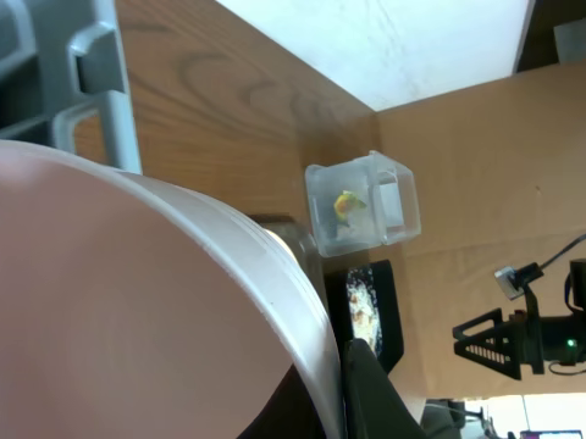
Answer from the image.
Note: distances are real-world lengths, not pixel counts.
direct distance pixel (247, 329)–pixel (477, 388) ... 43.2 in
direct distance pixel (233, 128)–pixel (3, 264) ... 13.2 in
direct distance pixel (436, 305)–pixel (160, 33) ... 36.9 in
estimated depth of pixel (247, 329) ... 4.6 in
